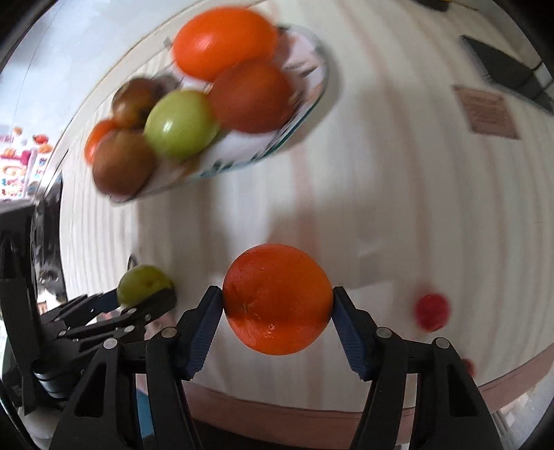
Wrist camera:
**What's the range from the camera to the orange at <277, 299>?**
8.9 cm

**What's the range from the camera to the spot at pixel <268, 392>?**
15.5 cm

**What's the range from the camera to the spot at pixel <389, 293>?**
12.5 cm

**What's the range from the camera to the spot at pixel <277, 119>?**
11.7 cm

